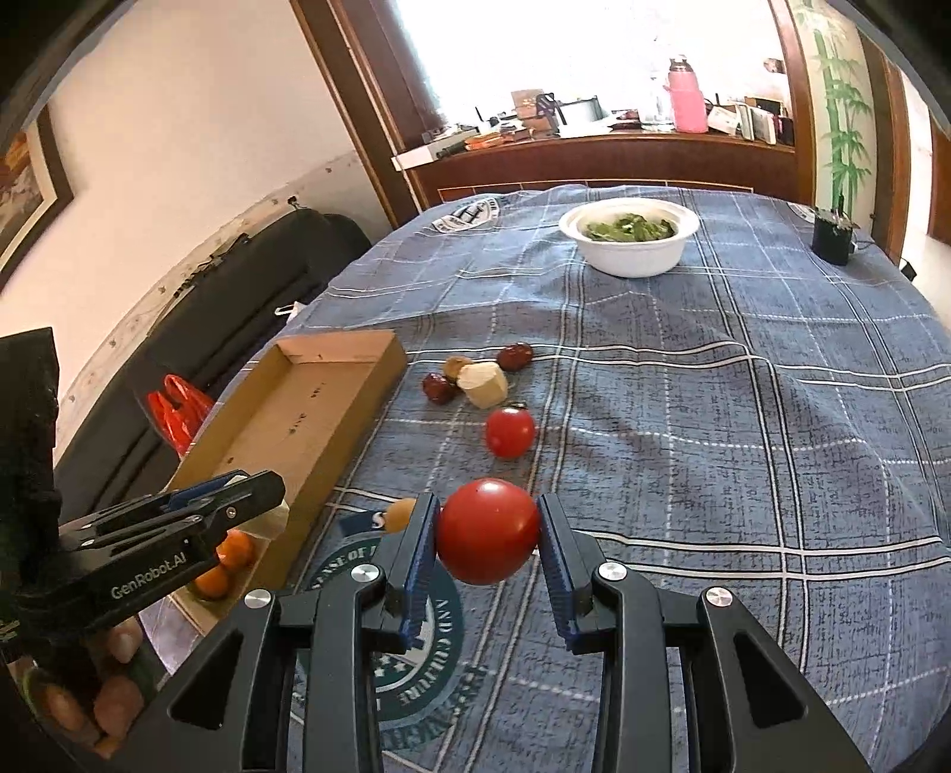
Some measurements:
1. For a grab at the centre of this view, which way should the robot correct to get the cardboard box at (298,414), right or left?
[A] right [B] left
B
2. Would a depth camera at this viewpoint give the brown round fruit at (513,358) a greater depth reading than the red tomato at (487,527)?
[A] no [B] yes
B
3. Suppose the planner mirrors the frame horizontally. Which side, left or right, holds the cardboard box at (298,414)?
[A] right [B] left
A
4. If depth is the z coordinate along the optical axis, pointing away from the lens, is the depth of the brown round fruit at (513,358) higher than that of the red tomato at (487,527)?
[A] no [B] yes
B
